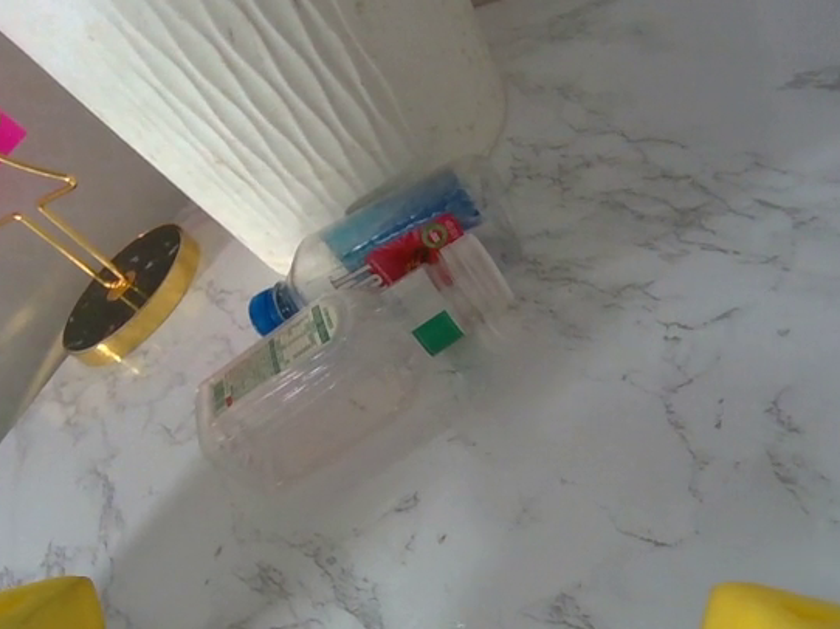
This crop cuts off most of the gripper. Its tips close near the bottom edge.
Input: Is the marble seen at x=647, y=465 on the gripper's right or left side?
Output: Right.
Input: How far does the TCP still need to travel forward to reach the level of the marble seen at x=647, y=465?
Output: 4.9 in.
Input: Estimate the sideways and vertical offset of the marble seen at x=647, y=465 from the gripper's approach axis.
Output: 3.6 in to the right / 2.1 in down.
